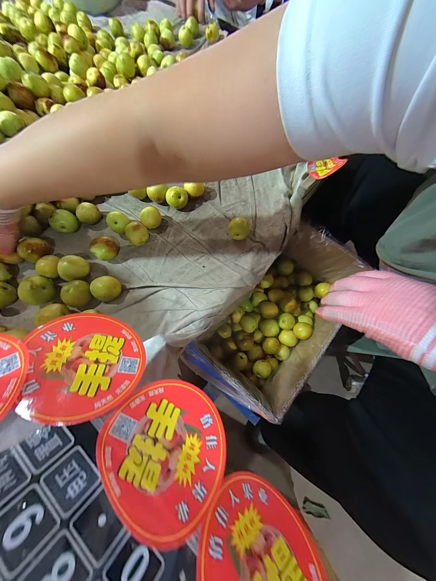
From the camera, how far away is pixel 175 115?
0.164 m

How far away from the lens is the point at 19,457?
0.310ft

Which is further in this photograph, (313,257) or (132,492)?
(313,257)

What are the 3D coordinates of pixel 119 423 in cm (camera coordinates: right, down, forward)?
(-5.9, 8.0, 12.1)

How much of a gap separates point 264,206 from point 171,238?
0.194 m

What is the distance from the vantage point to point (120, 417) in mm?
123

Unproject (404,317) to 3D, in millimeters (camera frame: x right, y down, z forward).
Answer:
(169, 25, 182)

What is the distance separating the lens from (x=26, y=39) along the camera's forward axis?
51.3 centimetres

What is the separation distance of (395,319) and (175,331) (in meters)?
0.266

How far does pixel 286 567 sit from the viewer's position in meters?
0.110

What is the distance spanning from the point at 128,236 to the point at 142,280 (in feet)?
0.265

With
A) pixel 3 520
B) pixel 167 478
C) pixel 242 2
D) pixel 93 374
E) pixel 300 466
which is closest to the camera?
pixel 3 520

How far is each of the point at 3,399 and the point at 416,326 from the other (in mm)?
294

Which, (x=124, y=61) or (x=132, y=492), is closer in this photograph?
(x=132, y=492)

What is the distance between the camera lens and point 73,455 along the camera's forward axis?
10.3 centimetres

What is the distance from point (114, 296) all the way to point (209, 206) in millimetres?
242

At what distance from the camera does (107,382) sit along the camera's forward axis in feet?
0.435

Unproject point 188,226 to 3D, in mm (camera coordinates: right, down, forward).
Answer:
(-57, -123, 386)

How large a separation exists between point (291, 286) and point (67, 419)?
0.532 metres

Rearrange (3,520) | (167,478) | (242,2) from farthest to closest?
(242,2), (167,478), (3,520)

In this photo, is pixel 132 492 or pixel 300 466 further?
pixel 300 466

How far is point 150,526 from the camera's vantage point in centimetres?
9.3

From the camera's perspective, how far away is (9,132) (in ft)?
1.133
